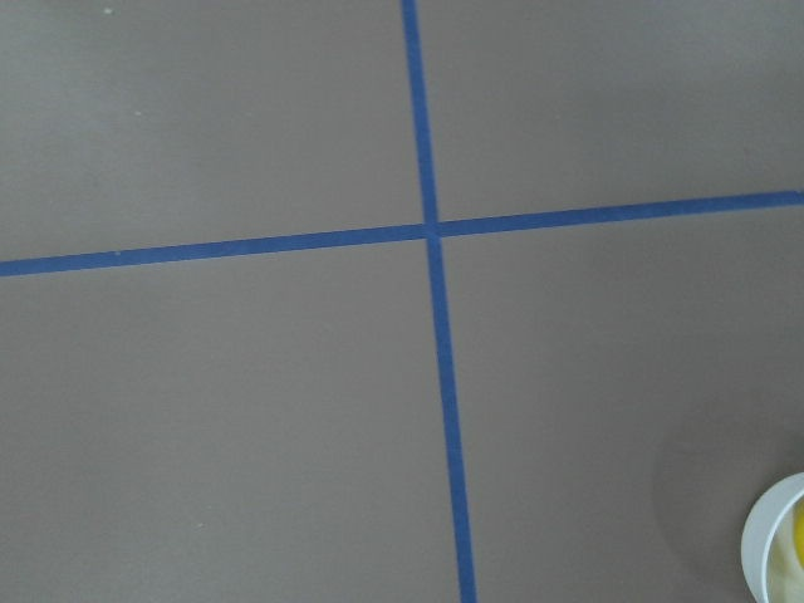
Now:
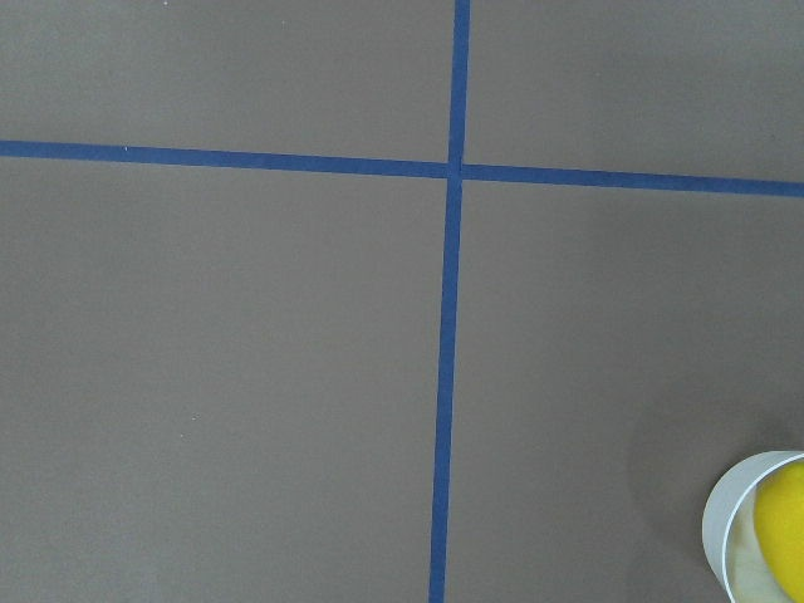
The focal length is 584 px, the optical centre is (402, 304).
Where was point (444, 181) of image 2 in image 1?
[422, 241]
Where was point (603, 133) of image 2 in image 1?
[574, 172]
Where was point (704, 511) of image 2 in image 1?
[741, 542]
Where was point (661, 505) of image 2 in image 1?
[694, 541]
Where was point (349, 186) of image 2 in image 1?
[332, 259]
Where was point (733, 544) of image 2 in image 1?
[778, 574]
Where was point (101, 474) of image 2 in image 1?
[124, 574]
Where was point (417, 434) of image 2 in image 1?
[431, 496]
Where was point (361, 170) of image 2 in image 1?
[341, 242]
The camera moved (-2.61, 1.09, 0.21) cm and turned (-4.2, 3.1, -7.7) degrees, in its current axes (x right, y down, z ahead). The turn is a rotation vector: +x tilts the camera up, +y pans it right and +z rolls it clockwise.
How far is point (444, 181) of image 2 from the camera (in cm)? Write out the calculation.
Match in image 1: (422, 241)
Lens distortion: small
Corrected for the turn = (422, 241) rotated by (4.2, -3.1, 7.7) degrees = (402, 199)
Parallax in x = 402 - 444 = -42 px
Pixels from centre = 402 - 402 = 0 px
Depth = (focal length * move right - pixels from centre * move ahead) / parallax = (584 * (-2.61) - 0 * 0.21) / (-42) = (-1524.24 - 0) / (-42) = -1524.24 / (-42) = 36.3 cm
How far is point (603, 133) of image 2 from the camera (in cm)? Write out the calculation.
Match in image 1: (574, 172)
Lens distortion: small
Corrected for the turn = (574, 172) rotated by (4.2, -3.1, 7.7) degrees = (562, 151)
Parallax in x = 562 - 603 = -41 px
Pixels from centre = 562 - 402 = 160 px
Depth = (focal length * move right - pixels from centre * move ahead) / parallax = (584 * (-2.61) - 160 * 0.21) / (-41) = (-1524.24 - 33.6) / (-41) = -1557.84 / (-41) = 38.0 cm
